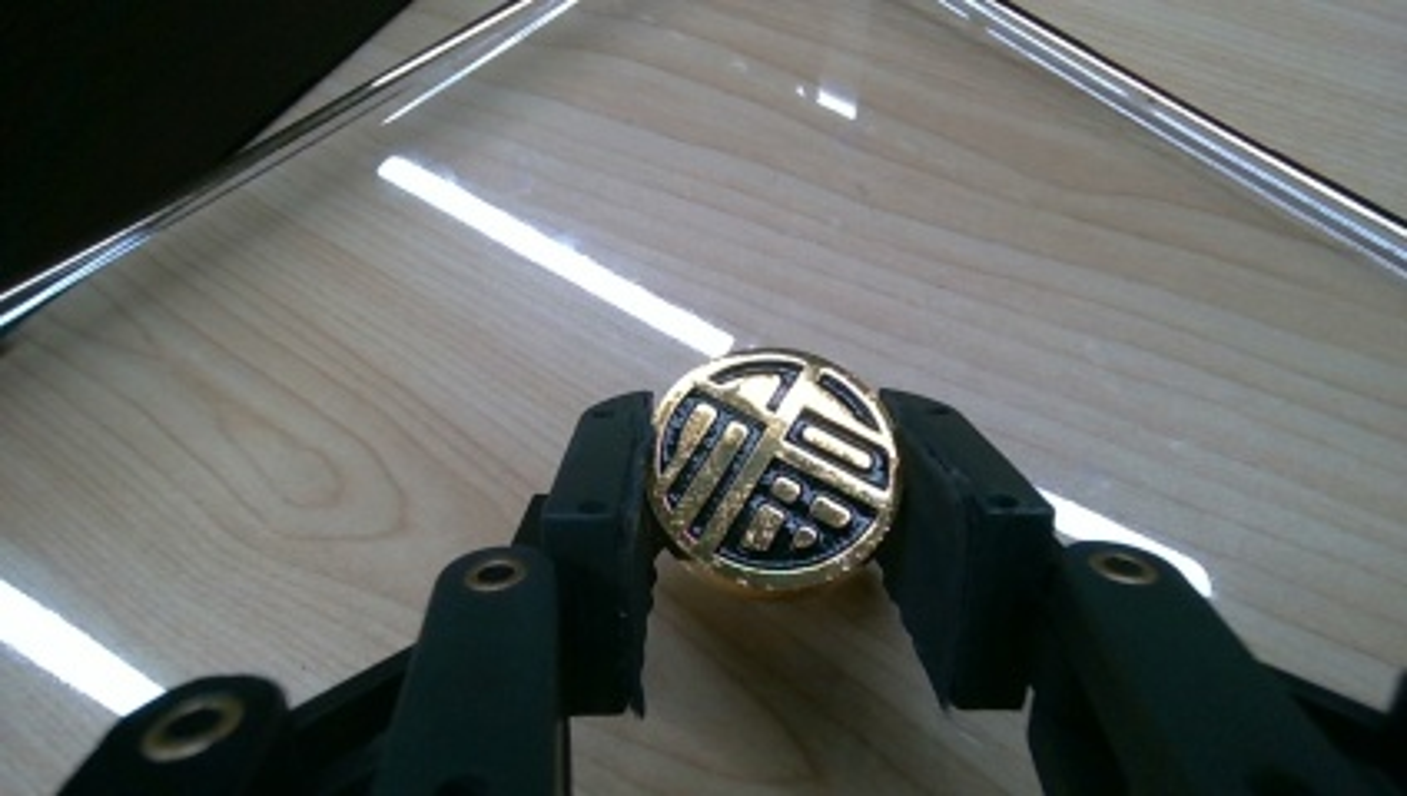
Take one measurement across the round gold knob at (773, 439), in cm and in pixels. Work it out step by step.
Actual size ≈ 2.9 cm
Edge pixels: (773, 353), (773, 592)
Size in the image = 592 - 353 = 239 px
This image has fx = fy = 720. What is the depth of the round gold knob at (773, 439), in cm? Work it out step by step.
Distance = focal length * actual size / size in the image = 720 * 2.9 / 239 = 8.7 cm
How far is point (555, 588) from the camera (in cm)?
6.5
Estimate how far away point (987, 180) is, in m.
0.15
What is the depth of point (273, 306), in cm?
14.5
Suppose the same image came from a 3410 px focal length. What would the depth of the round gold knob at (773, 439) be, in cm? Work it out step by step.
Distance = focal length * actual size / size in the image = 3410 * 2.9 / 239 = 41.4 cm
